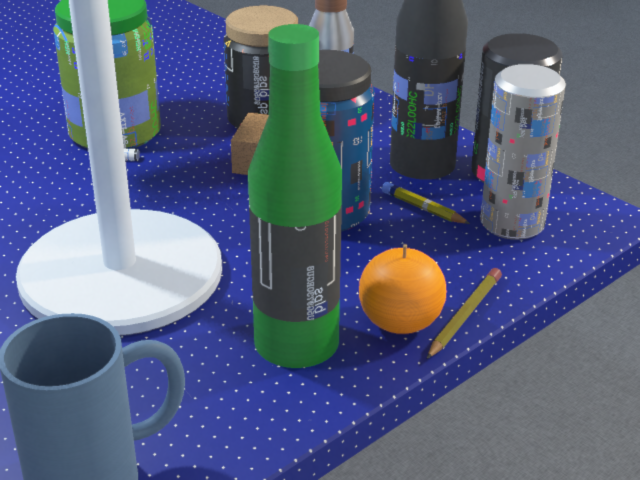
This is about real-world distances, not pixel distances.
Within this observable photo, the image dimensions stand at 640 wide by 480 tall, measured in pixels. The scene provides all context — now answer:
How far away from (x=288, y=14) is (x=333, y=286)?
1.215 ft

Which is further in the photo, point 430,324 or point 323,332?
point 430,324

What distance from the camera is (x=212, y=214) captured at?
88.8 centimetres

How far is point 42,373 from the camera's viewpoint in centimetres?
61.7

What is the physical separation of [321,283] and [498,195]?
0.214m

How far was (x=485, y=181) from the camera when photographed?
85.1 centimetres

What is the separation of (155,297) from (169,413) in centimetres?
14.8

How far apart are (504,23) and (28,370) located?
8.640 ft

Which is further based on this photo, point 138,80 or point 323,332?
point 138,80

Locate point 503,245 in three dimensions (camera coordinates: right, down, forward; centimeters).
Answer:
(14.8, 0.4, 85.1)

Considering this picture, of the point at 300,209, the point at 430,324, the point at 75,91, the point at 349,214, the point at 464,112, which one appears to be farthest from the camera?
the point at 464,112

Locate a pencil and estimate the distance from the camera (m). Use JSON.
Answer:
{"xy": [422, 203], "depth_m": 0.890}

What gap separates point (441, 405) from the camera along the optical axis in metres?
1.698

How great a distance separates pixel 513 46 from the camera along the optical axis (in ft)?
2.888

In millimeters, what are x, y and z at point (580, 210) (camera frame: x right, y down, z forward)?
(221, -25, 896)

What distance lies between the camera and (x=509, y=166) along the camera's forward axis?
2.688 ft

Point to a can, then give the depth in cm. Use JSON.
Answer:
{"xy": [521, 150], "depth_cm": 80.8}

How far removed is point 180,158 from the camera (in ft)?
3.176

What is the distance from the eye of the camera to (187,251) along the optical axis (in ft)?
2.679
